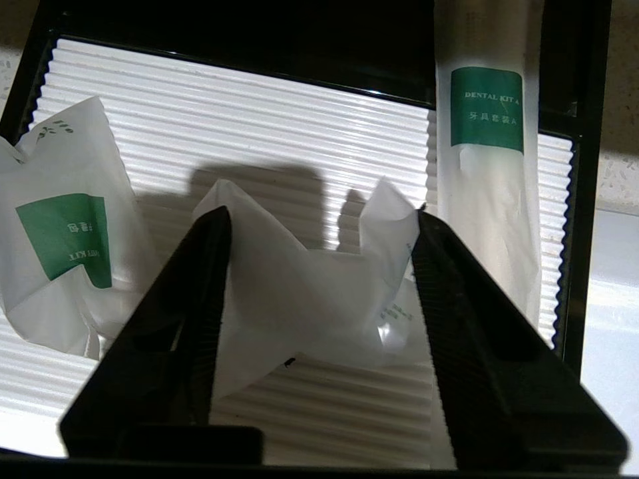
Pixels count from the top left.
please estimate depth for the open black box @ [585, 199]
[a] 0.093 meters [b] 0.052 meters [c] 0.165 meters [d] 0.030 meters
[c] 0.165 meters
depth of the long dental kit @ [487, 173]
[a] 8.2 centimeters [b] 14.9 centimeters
[b] 14.9 centimeters
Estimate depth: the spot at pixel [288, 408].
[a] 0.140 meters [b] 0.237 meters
[a] 0.140 meters
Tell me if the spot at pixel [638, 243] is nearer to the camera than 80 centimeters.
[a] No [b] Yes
[b] Yes
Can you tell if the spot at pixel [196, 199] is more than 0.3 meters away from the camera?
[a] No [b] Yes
[a] No
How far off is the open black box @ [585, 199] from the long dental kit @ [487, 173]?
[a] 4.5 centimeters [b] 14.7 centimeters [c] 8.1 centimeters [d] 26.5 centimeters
[a] 4.5 centimeters
